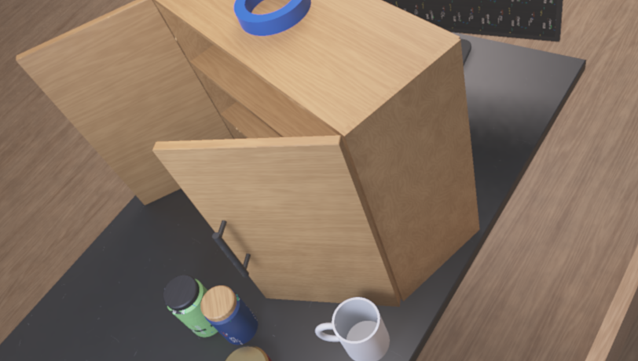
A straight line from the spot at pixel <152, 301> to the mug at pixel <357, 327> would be 417 mm long.
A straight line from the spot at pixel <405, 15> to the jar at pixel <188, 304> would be 568 mm long.
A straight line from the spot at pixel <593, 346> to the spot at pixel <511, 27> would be 632 mm long.
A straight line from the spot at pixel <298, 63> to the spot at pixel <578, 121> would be 1389 mm long.
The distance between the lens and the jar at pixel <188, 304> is 948 mm.
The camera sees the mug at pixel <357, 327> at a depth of 970 mm.
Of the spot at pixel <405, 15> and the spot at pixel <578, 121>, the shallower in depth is the spot at pixel <405, 15>.
